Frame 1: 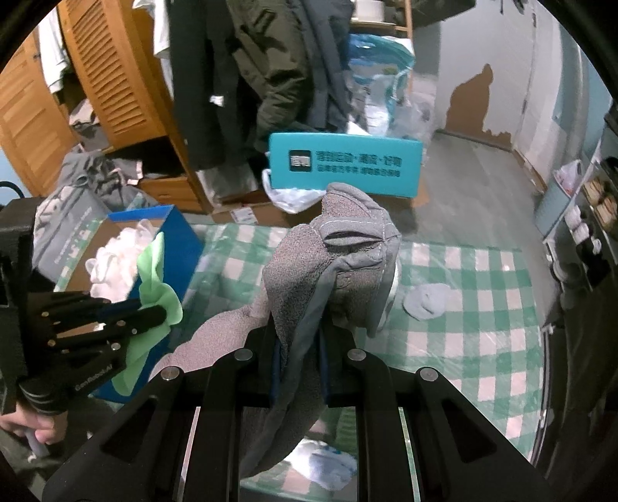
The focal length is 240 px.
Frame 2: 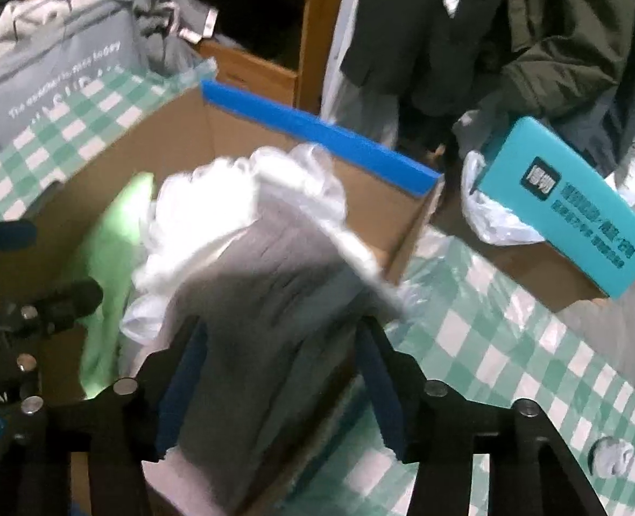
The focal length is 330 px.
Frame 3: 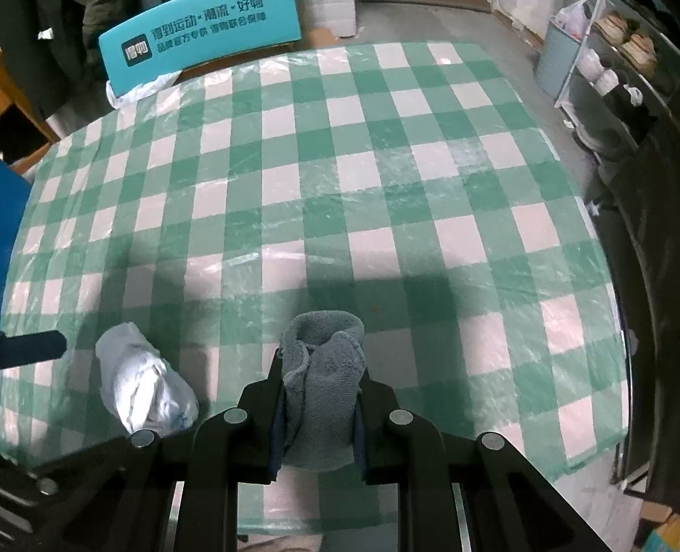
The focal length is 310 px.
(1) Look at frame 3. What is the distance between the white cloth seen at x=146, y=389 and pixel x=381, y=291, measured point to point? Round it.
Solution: 14cm
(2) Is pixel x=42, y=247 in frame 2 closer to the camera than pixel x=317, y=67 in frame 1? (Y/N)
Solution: Y
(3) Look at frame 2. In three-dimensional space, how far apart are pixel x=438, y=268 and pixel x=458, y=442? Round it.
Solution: 25cm
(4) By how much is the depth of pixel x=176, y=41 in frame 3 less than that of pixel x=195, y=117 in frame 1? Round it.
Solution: 19cm
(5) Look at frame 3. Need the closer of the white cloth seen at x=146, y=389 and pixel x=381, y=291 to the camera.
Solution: the white cloth seen at x=146, y=389
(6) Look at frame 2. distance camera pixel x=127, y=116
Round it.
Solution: 37cm
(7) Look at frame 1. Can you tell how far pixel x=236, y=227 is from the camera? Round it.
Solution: 41cm
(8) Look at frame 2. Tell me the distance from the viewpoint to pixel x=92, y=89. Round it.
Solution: 38cm
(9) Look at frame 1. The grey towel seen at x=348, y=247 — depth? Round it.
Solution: 11cm
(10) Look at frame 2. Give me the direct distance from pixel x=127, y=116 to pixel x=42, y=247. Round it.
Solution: 27cm
